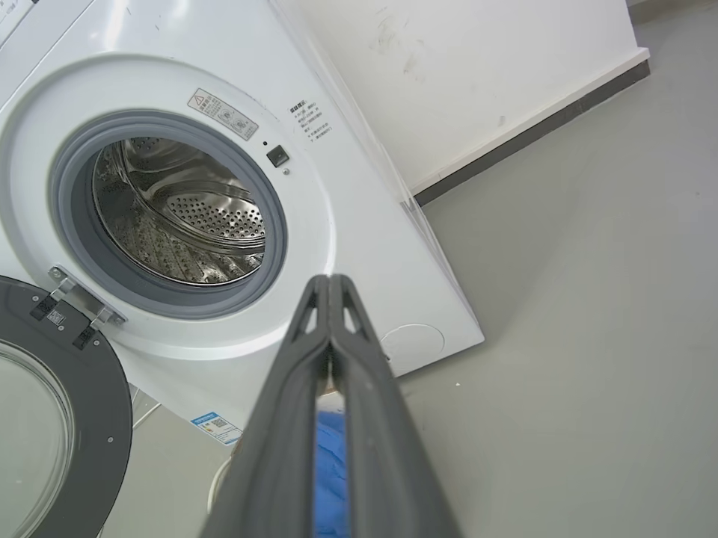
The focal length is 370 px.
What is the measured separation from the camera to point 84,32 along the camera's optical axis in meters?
0.35

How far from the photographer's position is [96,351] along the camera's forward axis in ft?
1.81

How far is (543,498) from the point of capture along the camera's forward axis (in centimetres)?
48.7

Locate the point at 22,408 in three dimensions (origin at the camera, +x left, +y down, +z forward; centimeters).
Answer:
(45.9, 19.2, 45.3)

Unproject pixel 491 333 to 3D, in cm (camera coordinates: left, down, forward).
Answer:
(-24.2, 11.9, 70.6)

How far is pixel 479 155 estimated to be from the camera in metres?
1.07

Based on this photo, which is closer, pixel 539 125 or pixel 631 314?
pixel 631 314

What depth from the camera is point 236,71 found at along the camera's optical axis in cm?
38.8

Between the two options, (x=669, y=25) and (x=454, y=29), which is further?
(x=669, y=25)

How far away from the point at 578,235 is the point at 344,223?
0.51 m

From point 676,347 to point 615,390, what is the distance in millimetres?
100

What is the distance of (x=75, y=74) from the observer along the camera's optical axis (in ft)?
1.26

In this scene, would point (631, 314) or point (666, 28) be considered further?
point (666, 28)

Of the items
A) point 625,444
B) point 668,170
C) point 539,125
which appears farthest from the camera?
point 539,125

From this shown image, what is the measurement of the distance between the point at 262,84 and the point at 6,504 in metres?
0.62

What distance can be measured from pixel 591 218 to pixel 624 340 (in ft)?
0.96

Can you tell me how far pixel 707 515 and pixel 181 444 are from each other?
1059 millimetres

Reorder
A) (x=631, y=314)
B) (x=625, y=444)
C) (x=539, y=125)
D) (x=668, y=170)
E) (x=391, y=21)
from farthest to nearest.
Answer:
(x=539, y=125)
(x=391, y=21)
(x=668, y=170)
(x=631, y=314)
(x=625, y=444)

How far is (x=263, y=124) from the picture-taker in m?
0.44

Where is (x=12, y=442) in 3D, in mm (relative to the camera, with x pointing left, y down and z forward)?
(460, 233, 436)

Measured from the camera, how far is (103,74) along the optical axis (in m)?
0.39

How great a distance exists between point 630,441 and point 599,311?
0.698 ft

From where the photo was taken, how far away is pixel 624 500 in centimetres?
44.3
